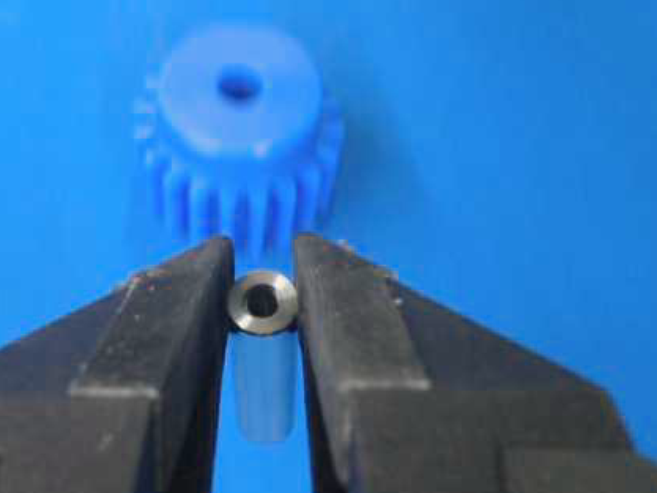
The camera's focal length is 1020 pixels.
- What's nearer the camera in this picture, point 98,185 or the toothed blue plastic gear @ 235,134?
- The toothed blue plastic gear @ 235,134
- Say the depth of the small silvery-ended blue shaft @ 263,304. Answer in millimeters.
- Approx. 156 mm
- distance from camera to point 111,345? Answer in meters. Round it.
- Approx. 0.10 m
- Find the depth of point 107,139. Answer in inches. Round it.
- Approx. 13 in
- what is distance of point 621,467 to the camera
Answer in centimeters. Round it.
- Approx. 8 cm
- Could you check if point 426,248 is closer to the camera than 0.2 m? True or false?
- False
